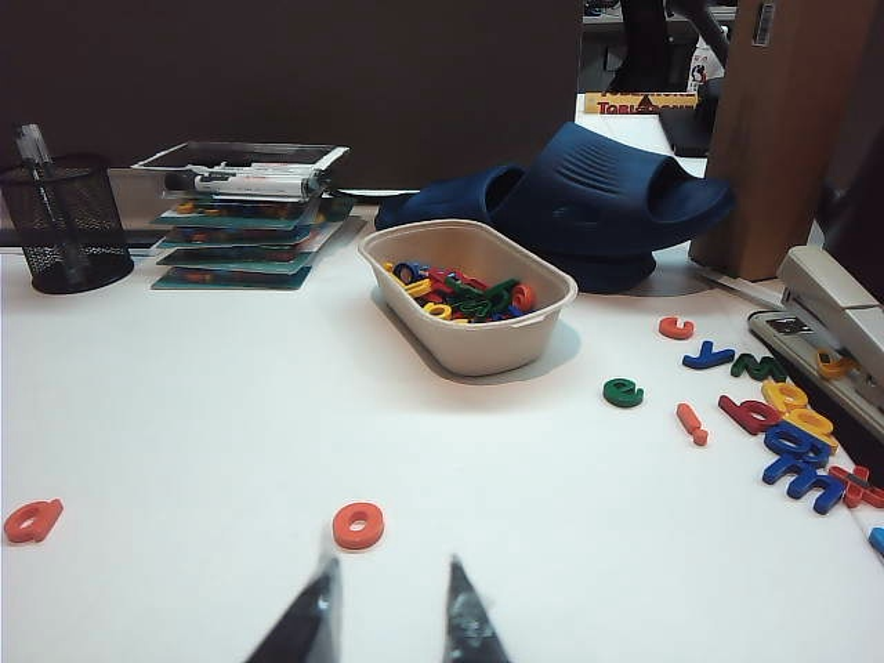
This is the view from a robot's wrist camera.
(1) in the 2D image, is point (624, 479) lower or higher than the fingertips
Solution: higher
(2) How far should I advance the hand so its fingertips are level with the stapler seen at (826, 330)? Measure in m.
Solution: 0.282 metres
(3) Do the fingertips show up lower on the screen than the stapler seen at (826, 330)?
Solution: yes
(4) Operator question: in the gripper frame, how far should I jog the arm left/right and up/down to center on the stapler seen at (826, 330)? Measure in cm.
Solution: right 24.1 centimetres, then down 12.7 centimetres
